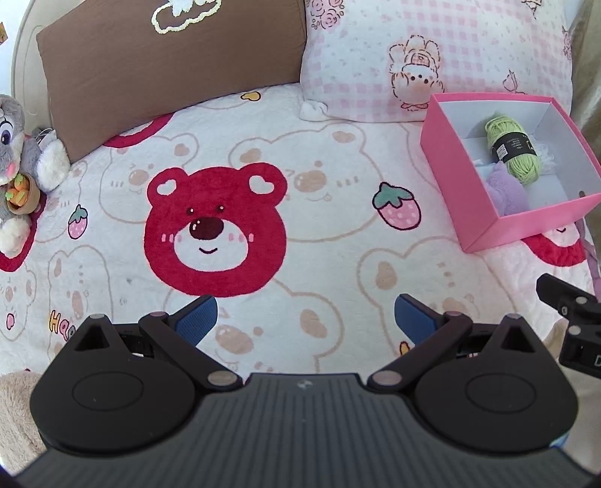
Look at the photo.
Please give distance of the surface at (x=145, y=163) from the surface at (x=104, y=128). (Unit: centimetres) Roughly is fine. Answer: 17 centimeters
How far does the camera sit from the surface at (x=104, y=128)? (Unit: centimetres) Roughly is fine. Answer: 47 centimeters
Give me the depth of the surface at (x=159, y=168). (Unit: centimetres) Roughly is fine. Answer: 45 centimeters
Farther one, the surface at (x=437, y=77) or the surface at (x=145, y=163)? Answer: the surface at (x=145, y=163)
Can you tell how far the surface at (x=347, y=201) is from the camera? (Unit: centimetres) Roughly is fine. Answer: 39 centimeters
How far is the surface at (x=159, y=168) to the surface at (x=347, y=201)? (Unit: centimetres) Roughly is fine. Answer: 34 centimeters
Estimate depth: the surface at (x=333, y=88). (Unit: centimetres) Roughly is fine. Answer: 41 centimeters
